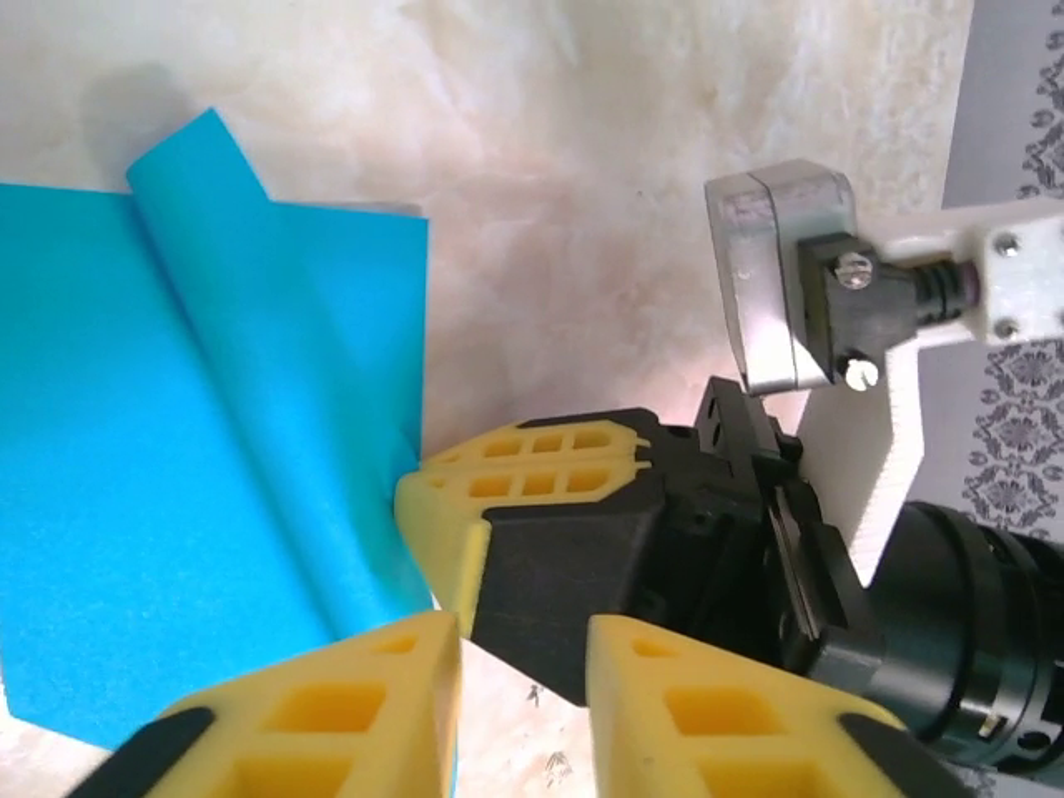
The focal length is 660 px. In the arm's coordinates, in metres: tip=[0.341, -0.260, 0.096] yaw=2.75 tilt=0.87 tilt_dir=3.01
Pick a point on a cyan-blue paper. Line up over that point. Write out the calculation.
Cyan-blue paper: pixel (211, 344)
Going straight down, the gripper lands at: (251, 496)
Gap right in the image ≈ -0.005 m
Gap up in the image ≈ 0.036 m
Image right, in the arm's axes = (cos(yaw), sin(yaw)) = (cos(2.75), sin(2.75)) = (-0.924, 0.382)
Image up, in the arm's axes = (-sin(yaw), cos(yaw)) = (-0.382, -0.924)
Move = gap right × image right + gap up × image up = -0.005 × (-0.924, 0.382) + 0.036 × (-0.382, -0.924) = (-0.009, -0.035) m
Target = tip + move = (0.341, -0.260) + (-0.009, -0.035) = (0.332, -0.295) m
Length of the move = √((-0.009)² + (-0.035)²) = 0.036 m
Lined up before moving (within 0.02 m)? 0.036 ≥ 0.02, so no
